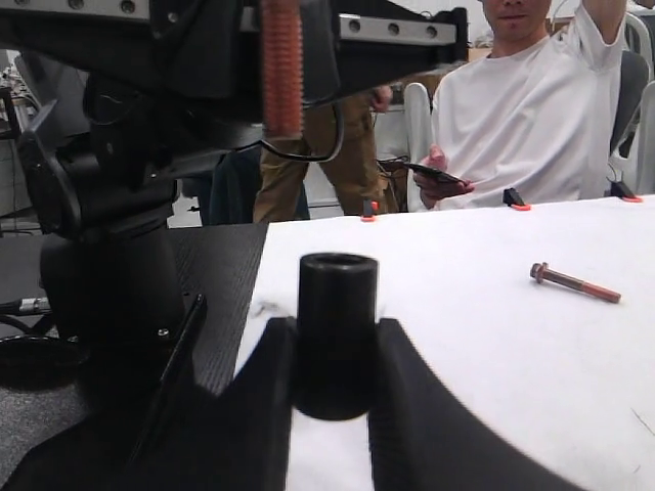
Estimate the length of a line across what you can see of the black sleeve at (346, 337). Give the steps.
Real size ≈ 1.8 cm
Opposite edges: (296, 334), (376, 339)
Apparent size = √((376 − 296)² + (339 − 334)²) = 80 px
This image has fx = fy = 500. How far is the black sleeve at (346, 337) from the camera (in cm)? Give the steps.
Depth = focal length × real size ÷ apparent size = 500 × 1.8 ÷ 80 = 11.2 cm
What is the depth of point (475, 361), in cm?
36.3
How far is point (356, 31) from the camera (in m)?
0.178
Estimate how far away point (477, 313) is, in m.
0.424
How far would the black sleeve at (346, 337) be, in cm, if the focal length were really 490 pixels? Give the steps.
Depth = focal length × real size ÷ apparent size = 490 × 1.8 ÷ 80 = 11.0 cm
